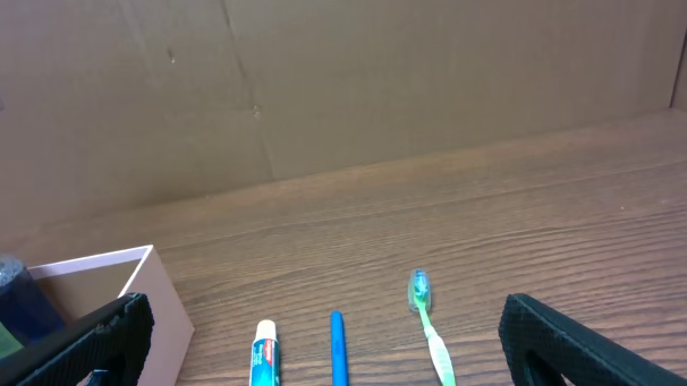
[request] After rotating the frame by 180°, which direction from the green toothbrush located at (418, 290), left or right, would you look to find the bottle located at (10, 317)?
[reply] right
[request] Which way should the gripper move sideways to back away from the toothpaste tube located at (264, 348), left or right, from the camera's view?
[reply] right
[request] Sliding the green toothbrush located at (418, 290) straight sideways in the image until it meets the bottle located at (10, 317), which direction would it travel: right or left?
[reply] left
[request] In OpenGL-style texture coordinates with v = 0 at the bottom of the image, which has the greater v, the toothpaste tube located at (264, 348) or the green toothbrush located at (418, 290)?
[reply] the green toothbrush
